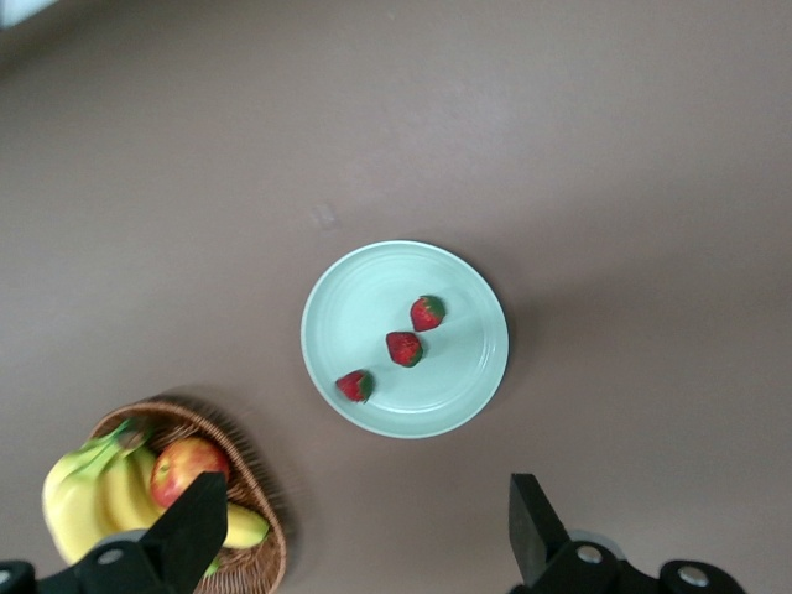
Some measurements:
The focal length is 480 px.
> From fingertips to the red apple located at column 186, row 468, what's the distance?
The fingertips are 39.1 cm from the red apple located at column 186, row 468.
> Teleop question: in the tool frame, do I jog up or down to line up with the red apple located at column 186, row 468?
To aim directly at the red apple located at column 186, row 468, the end effector must shift, in its own frame, down.
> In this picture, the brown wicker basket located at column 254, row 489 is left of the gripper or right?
Left, no doubt.
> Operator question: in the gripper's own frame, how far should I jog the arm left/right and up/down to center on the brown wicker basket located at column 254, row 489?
Aligning the claw with the brown wicker basket located at column 254, row 489 in the tool frame takes 14.7 cm left and 16.9 cm down.
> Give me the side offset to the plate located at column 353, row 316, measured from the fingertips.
Probably 3.7 cm left.
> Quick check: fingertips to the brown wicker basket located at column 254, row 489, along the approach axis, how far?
33.5 cm or so.
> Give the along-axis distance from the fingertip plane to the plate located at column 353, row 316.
Estimated 31.9 cm.
